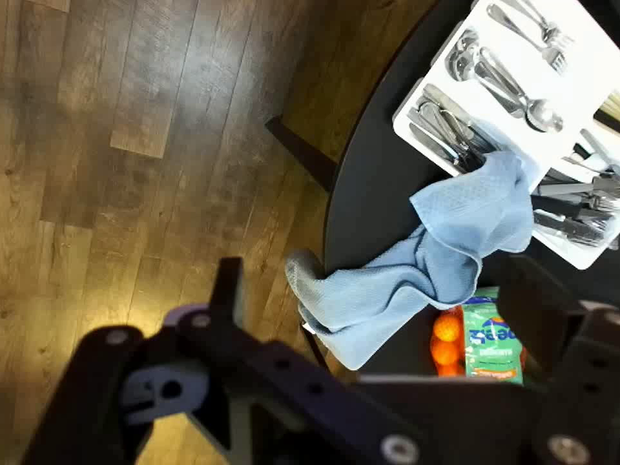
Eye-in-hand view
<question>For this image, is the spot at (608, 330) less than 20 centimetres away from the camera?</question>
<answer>Yes</answer>
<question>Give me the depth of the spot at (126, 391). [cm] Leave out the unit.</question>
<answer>9.8</answer>
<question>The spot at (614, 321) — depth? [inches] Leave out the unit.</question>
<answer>4.7</answer>
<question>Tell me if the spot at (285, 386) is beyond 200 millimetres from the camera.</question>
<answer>No</answer>
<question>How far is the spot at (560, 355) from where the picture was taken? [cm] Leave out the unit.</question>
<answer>13.1</answer>
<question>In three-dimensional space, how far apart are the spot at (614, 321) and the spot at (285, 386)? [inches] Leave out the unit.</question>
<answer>3.4</answer>
